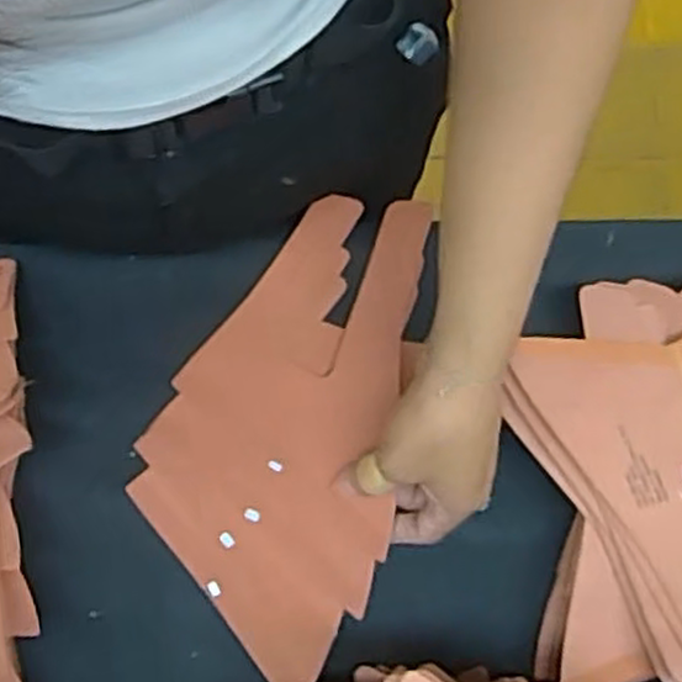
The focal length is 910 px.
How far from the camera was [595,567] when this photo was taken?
0.485 metres

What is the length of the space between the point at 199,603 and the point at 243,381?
0.421ft

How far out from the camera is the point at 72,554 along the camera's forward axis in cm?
51.8

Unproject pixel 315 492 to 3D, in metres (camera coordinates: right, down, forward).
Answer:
(-0.015, 0.085, 0.516)

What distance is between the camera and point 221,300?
1.835 feet

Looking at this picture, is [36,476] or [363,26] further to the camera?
[36,476]

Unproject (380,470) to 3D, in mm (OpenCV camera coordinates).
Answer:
(20, 66, 472)

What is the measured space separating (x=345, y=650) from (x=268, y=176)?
0.263 meters

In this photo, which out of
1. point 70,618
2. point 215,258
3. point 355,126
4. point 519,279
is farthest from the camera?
point 215,258

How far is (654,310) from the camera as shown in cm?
51.8

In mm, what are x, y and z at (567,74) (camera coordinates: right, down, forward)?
(88, -105, 360)

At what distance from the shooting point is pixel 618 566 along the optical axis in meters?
0.478

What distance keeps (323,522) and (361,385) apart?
8.2cm

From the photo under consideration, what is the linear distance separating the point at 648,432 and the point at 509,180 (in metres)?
0.178

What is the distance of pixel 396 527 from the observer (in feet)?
1.675

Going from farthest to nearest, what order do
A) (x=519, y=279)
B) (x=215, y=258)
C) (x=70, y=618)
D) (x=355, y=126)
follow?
(x=215, y=258) > (x=70, y=618) > (x=355, y=126) > (x=519, y=279)

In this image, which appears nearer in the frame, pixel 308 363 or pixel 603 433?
pixel 603 433

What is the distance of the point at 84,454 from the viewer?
1.747 ft

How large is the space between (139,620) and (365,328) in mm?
213

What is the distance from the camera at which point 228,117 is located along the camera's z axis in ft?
1.314

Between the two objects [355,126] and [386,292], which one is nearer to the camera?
[355,126]

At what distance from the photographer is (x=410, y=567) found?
0.527m

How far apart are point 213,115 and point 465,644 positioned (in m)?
0.321
